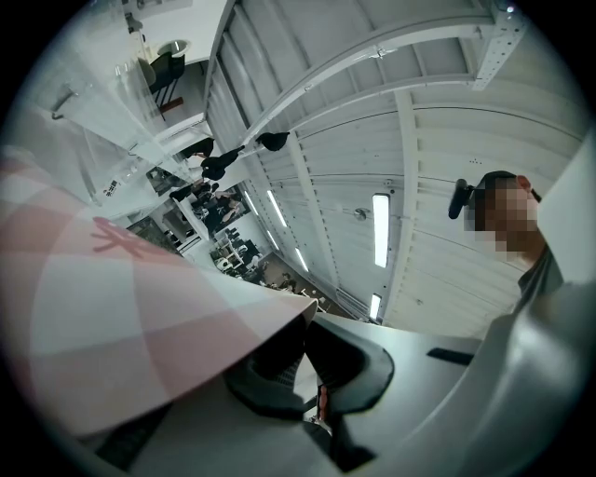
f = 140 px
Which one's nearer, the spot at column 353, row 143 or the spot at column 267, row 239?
spot at column 353, row 143
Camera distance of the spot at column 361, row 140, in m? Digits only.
1.42
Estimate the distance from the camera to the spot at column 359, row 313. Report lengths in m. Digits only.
3.42
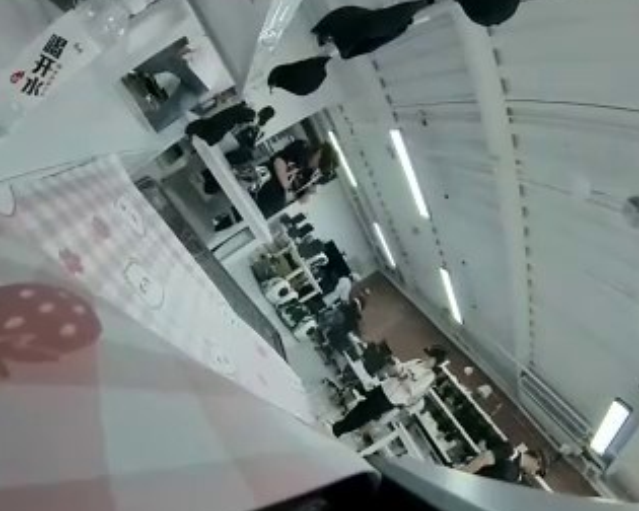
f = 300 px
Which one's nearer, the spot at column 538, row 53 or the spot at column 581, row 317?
spot at column 538, row 53
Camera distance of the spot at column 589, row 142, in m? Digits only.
1.48
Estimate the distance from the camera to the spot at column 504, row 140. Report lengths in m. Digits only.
2.02
